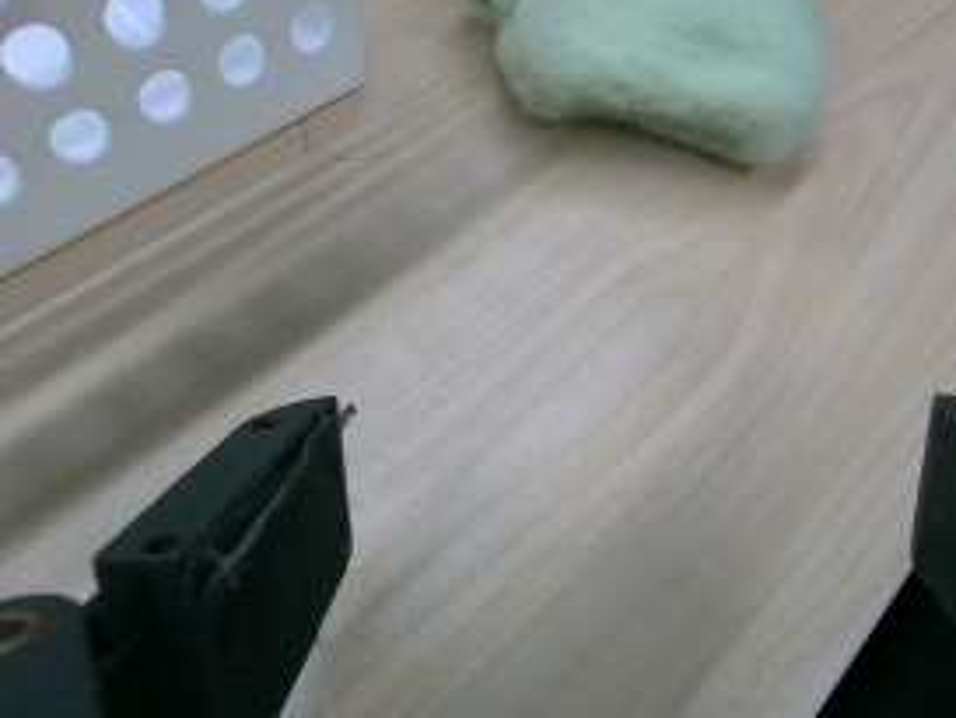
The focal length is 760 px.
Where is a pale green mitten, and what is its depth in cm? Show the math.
Position in the image: (670, 47)
Edge pixels: (499, 63), (824, 63)
Apparent size = 824 − 499 = 325 px
Real size ≈ 7.0 cm
Distance from the camera = focal length × real size ÷ apparent size = 760 × 7.0 ÷ 325 = 16.4 cm
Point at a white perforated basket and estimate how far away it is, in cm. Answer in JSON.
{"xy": [40, 99], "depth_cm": 11.1}
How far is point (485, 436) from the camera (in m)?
0.131
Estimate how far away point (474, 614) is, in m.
0.117
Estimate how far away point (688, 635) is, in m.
0.120
